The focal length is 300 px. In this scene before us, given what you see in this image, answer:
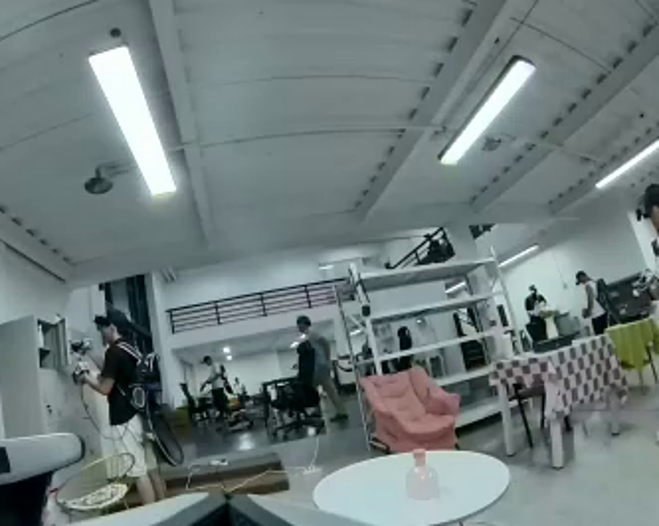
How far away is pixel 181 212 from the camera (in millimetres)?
2857

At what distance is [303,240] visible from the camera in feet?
12.292

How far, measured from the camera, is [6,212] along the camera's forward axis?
5.585 ft

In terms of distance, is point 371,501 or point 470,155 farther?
point 470,155

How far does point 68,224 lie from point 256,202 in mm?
1938

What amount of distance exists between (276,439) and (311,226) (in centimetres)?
261.0

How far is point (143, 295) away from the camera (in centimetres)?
465.3

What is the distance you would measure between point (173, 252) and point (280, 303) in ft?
8.648

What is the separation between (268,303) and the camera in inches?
214.77

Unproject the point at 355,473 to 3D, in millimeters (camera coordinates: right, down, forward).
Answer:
(115, 625, 785)

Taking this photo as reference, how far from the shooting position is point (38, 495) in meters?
0.101

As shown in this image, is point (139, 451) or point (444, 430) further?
point (444, 430)

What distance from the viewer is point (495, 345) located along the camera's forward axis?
370.7cm

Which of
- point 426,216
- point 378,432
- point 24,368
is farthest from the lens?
point 426,216

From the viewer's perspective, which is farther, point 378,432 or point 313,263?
point 313,263

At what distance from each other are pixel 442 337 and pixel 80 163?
5.930 metres

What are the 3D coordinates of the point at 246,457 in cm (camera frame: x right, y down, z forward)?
(-75.2, 193.6, 248.3)

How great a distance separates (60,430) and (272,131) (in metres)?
2.911

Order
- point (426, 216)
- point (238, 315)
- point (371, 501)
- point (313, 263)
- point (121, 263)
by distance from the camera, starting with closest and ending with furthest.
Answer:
point (371, 501), point (121, 263), point (426, 216), point (238, 315), point (313, 263)

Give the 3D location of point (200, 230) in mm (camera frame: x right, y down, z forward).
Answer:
(-1437, -427, 3287)

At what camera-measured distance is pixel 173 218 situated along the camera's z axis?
9.460ft

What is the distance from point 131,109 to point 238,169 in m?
1.300

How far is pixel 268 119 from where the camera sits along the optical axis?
2.282 meters
